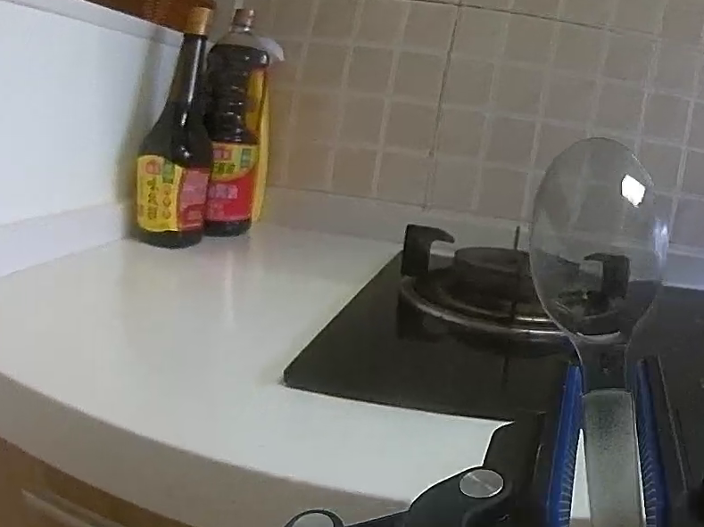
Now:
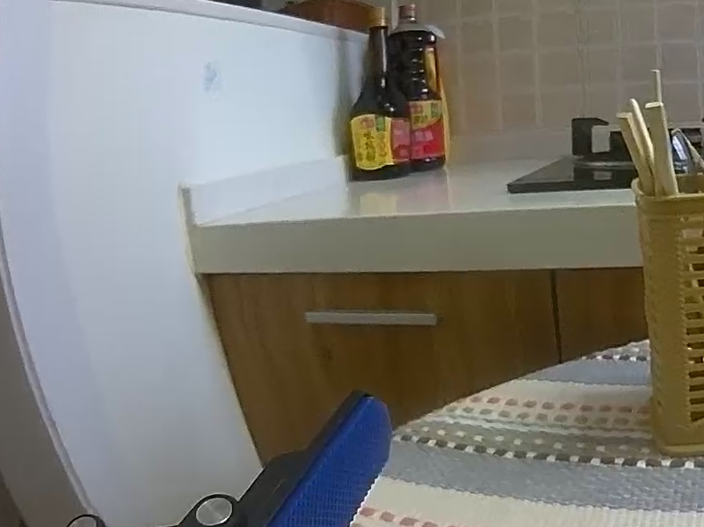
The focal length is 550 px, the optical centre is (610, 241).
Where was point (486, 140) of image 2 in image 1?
[307, 200]
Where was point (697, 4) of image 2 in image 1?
[599, 82]
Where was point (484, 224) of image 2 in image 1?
[234, 483]
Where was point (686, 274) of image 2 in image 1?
out of view
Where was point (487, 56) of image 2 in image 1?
[329, 93]
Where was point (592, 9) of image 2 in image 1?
[469, 60]
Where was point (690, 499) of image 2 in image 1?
out of view
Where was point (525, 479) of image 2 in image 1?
out of view
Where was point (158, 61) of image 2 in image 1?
out of view
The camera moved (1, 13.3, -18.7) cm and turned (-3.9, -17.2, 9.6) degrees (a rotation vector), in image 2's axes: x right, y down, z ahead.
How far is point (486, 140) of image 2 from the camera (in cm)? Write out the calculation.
Match in image 1: (307, 200)
Lens distortion: too large to triangulate
Depth by eye ~ 100.9 cm
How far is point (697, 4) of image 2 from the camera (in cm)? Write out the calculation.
Match in image 1: (599, 82)
Lens distortion: too large to triangulate
Depth by eye ~ 92.5 cm
